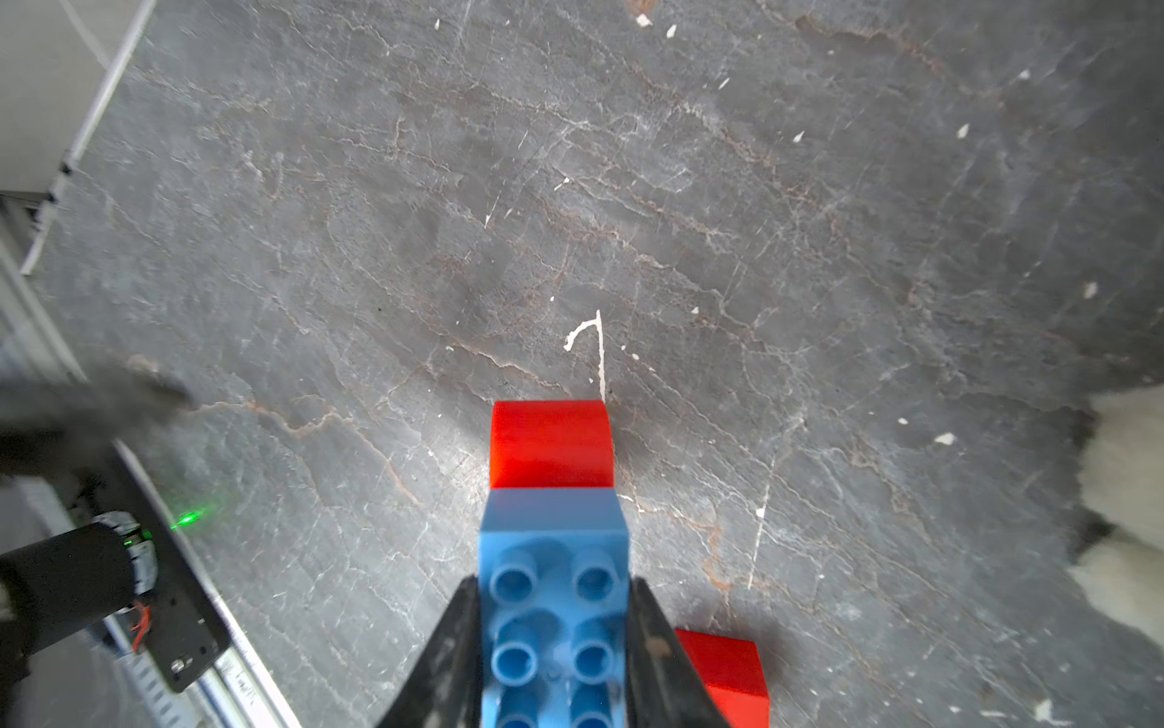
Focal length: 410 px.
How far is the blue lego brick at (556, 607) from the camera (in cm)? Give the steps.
Physical span ≈ 2.9 cm
Endpoints: (481, 607), (626, 607)
Span in pixels = 626 - 481 = 145 px
Distance = focal length · physical span / span in pixels = 410 · 2.9 / 145 = 8.2 cm
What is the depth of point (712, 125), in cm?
18.0
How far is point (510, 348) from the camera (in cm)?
21.5
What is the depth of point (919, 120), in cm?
16.0
